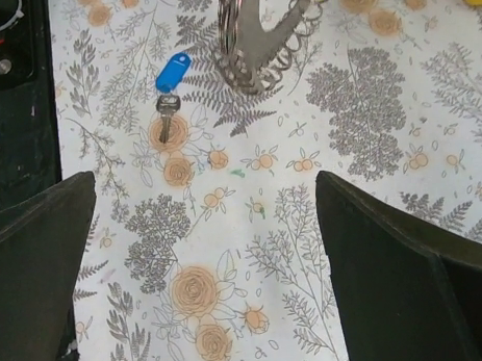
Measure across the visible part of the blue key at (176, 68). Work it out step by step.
Physical span ≈ 4.7 cm
Endpoints: (160, 91), (186, 55)
Apparent span = √((186 - 160)² + (91 - 55)²) = 44 px
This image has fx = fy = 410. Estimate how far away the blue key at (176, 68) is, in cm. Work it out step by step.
Depth = focal length × physical span / apparent span = 410 × 4.7 / 44 = 43.8 cm
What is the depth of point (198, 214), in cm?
36.6
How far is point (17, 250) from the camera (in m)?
0.09
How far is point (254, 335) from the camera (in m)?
0.32
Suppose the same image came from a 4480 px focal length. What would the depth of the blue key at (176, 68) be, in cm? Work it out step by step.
Depth = focal length × physical span / apparent span = 4480 × 4.7 / 44 = 478.5 cm
